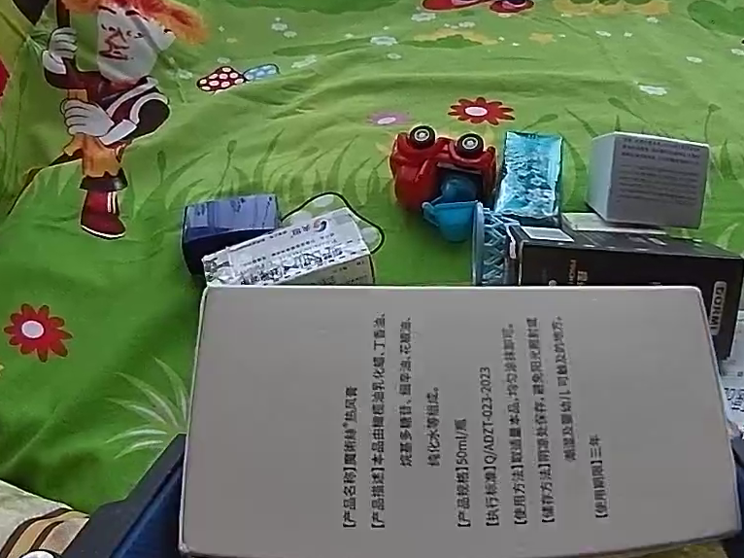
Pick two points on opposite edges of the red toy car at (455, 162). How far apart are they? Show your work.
Actual size: about 5.2 cm
Opposite edges: (392, 172), (495, 157)
Size in the image = sqrt((495 - 392)^2 + (172 - 157)^2) = 104 px
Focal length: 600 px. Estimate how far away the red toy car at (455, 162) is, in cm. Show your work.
Distance from the camera = focal length * actual size / size in the image = 600 * 5.2 / 104 = 30.0 cm
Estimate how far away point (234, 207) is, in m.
0.276
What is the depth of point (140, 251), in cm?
28.1
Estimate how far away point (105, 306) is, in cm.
25.2
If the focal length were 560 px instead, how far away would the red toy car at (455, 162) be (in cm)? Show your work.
Distance from the camera = focal length * actual size / size in the image = 560 * 5.2 / 104 = 28.0 cm
